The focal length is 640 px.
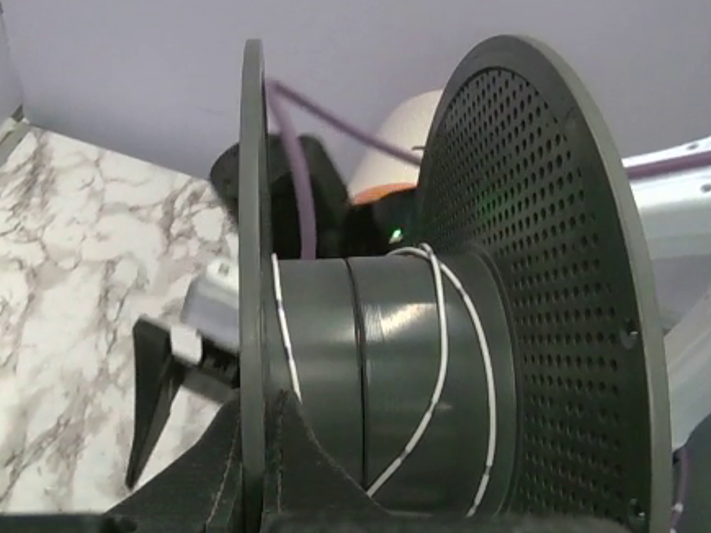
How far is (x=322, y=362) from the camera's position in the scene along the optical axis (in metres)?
0.161

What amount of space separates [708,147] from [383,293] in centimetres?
28.1

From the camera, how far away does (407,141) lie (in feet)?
2.039

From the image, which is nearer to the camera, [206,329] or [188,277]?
[206,329]

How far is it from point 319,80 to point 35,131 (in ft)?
1.279

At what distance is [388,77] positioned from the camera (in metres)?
0.742

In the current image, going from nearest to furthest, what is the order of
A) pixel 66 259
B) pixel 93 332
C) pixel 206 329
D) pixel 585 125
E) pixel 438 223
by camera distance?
1. pixel 585 125
2. pixel 438 223
3. pixel 206 329
4. pixel 93 332
5. pixel 66 259

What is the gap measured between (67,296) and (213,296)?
44.2cm

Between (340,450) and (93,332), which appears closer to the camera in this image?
(340,450)

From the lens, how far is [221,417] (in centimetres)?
11.9

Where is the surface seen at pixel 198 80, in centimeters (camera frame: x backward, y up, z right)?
(-79.0, 22.6, -19.3)

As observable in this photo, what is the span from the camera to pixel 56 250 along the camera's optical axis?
28.28 inches

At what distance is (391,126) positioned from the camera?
673 mm

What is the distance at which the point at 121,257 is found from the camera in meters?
0.735

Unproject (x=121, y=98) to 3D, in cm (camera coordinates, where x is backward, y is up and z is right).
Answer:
(-83.0, 21.8, -30.5)

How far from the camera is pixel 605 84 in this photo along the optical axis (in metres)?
0.703

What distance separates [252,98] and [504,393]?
0.313ft
